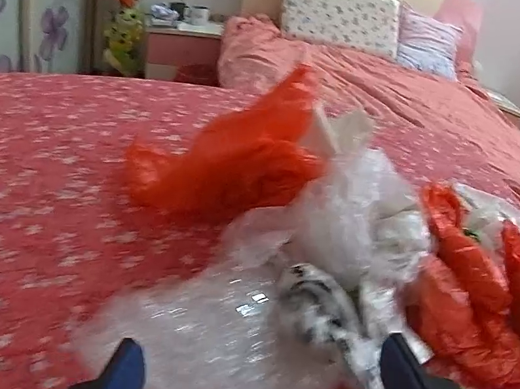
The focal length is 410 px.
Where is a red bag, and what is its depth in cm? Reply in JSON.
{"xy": [241, 162], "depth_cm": 23.3}
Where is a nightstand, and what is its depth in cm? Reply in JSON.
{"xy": [184, 44], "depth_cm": 189.5}
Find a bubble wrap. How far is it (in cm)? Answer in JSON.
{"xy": [227, 380], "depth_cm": 16.0}
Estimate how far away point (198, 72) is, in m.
1.948
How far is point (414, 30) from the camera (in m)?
2.052
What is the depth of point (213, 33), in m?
1.879
